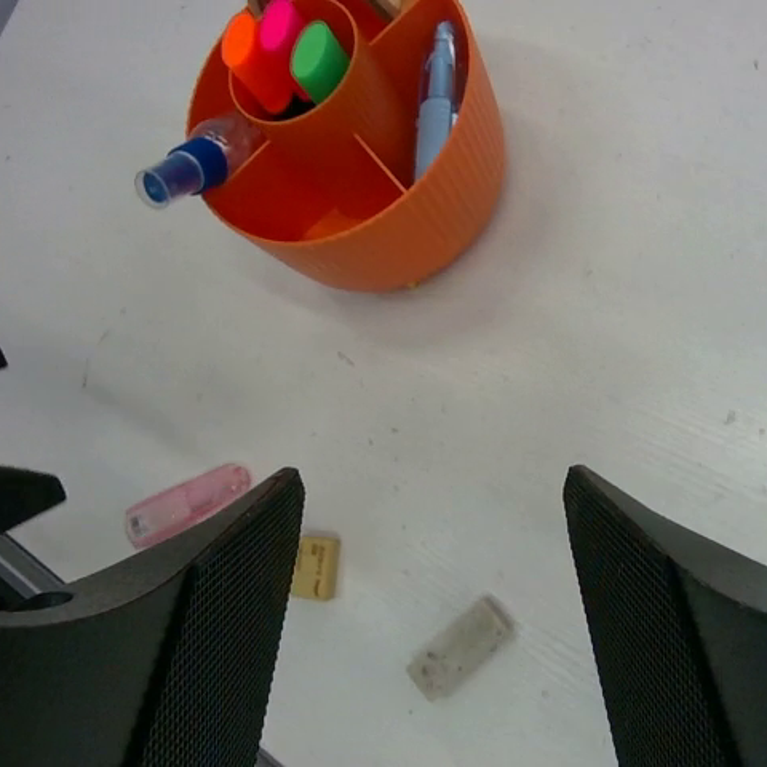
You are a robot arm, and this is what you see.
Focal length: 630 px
Tell me if the tool tip is pointed at the round orange organiser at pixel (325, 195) with no more than 2 in of miss.
1) Yes 2) No
2)
Is the gripper going to be short of the round orange organiser even after moving 6 in in the direction it points?
1) No 2) Yes
2)
